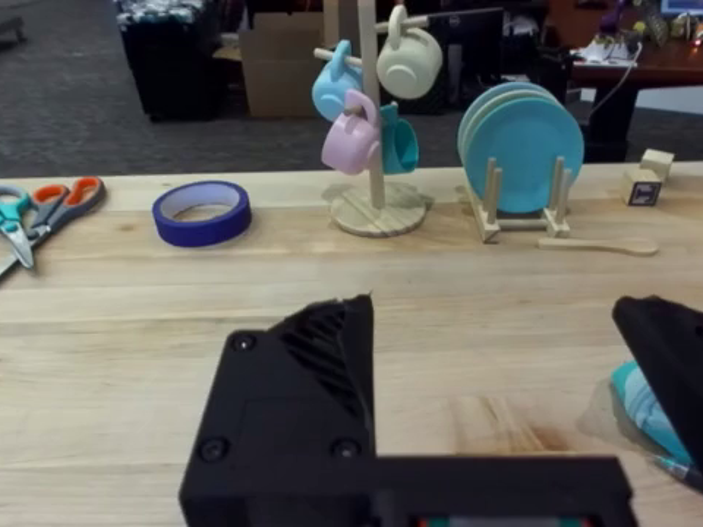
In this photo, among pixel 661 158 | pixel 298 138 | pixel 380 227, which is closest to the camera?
pixel 380 227

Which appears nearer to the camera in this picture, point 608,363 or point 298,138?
point 608,363

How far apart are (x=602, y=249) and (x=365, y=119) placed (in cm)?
25.8

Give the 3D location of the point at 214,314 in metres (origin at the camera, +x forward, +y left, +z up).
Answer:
(0.456, 0.115, -0.043)

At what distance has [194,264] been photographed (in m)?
0.516

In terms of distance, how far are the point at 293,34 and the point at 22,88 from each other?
220.1cm

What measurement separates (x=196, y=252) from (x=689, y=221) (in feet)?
1.646

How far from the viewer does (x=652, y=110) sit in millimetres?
3033

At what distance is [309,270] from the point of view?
1.643ft

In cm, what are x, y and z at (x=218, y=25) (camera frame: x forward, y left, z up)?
(342.8, 83.4, 150.3)

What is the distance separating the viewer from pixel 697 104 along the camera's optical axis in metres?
2.938

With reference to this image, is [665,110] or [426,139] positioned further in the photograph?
[665,110]

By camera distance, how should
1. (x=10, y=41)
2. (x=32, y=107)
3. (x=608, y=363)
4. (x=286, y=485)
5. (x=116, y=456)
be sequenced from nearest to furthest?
(x=286, y=485) < (x=116, y=456) < (x=608, y=363) < (x=32, y=107) < (x=10, y=41)

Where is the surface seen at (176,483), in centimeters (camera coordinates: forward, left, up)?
(32.7, 10.6, -13.4)

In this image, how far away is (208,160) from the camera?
281.1 cm

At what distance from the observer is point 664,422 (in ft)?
1.010

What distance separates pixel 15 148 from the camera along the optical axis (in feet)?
9.909

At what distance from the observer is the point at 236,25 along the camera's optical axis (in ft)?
11.780

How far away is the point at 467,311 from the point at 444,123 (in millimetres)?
2741

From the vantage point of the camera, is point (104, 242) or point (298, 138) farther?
point (298, 138)

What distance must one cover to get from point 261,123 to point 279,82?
258 mm

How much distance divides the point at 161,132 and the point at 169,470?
3089 millimetres

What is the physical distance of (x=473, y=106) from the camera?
544mm
